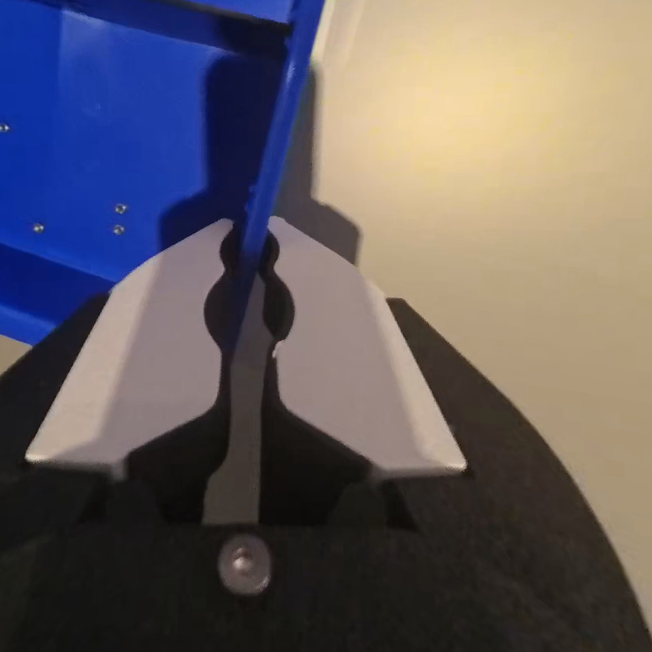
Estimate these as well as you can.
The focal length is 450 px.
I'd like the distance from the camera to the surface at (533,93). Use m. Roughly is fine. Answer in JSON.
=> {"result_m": 0.18}
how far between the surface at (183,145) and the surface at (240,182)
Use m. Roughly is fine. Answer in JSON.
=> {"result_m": 0.03}
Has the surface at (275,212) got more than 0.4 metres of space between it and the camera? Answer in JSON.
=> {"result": false}
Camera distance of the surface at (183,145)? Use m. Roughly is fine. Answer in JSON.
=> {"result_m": 0.18}
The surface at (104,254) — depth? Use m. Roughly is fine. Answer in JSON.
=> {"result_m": 0.21}
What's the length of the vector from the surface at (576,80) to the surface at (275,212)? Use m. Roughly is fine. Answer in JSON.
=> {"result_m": 0.13}
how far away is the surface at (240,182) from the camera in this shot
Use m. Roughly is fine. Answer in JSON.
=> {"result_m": 0.19}
